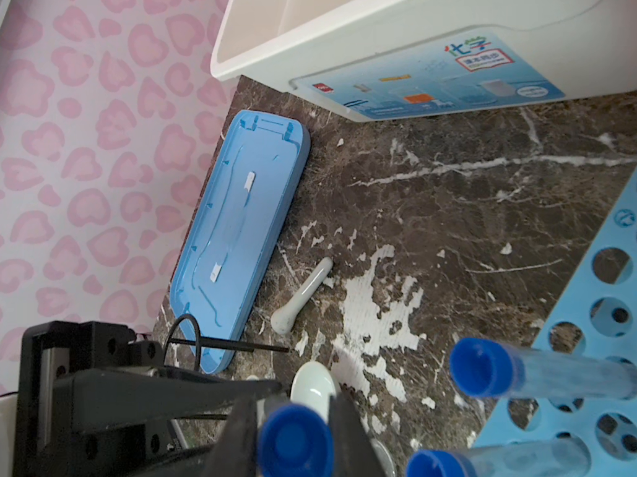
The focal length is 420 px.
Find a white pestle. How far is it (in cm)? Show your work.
Pixel: (301, 292)
Endpoints: (274, 332), (325, 257)
Size in the image = √((325 − 274)² + (332 − 257)²) = 91 px
Actual size ≈ 9.5 cm
Depth = focal length × actual size / size in the image = 420 × 9.5 / 91 = 43.8 cm
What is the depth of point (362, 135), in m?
0.46
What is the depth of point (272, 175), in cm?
57.8
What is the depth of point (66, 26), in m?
0.70
